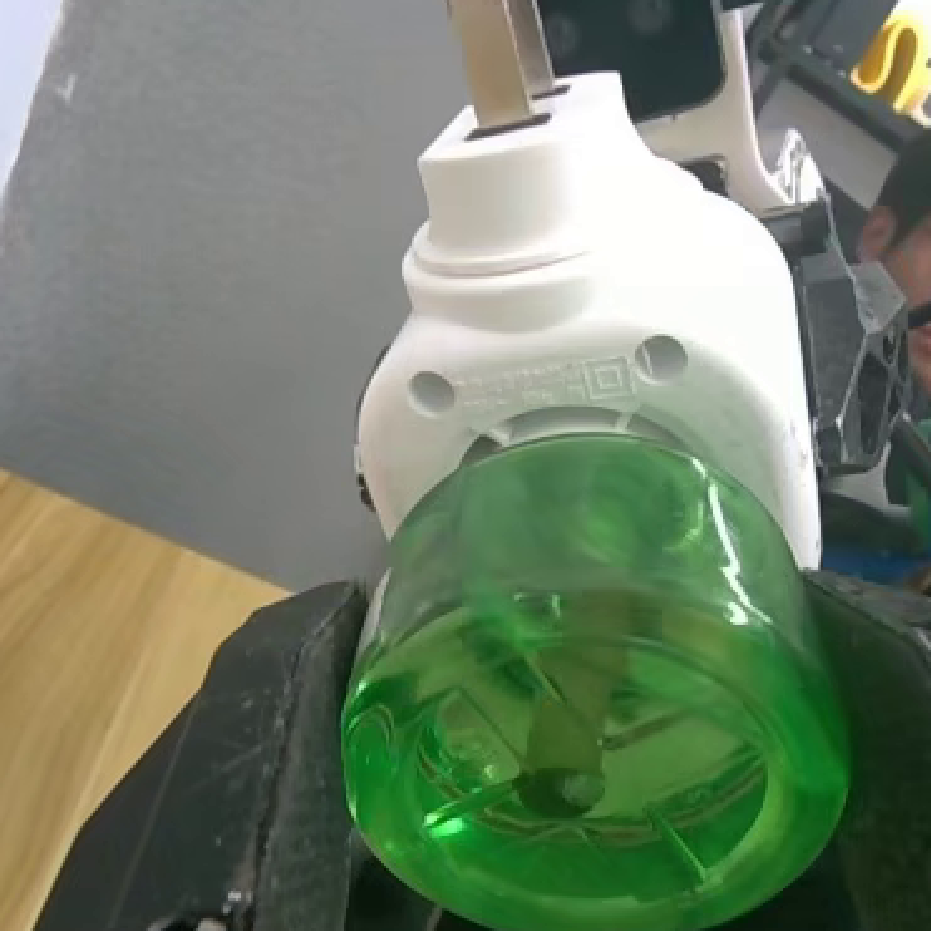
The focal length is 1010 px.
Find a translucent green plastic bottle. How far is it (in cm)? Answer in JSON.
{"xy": [598, 746], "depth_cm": 8.7}
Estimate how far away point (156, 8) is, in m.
0.66
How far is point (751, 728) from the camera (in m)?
0.08
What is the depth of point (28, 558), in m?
0.52
